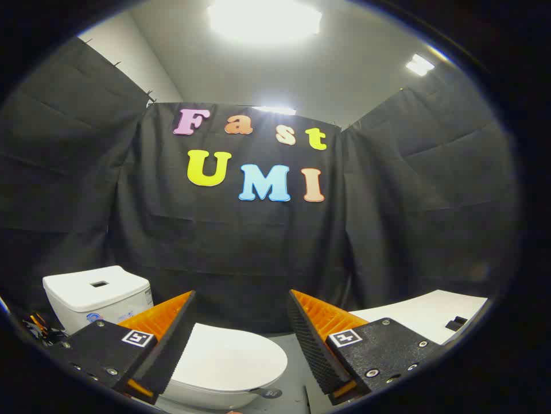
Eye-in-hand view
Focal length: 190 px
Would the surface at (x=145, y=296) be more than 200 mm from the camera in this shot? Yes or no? yes
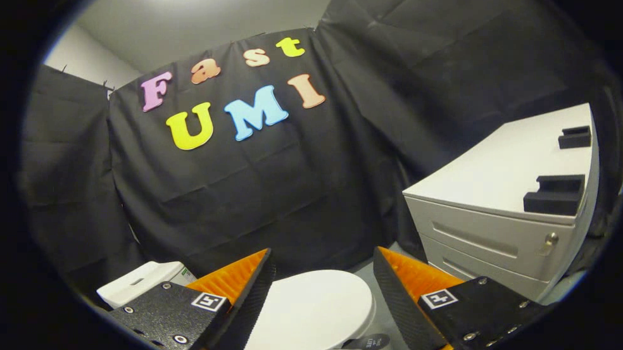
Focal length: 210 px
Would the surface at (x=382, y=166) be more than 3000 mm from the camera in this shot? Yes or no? no
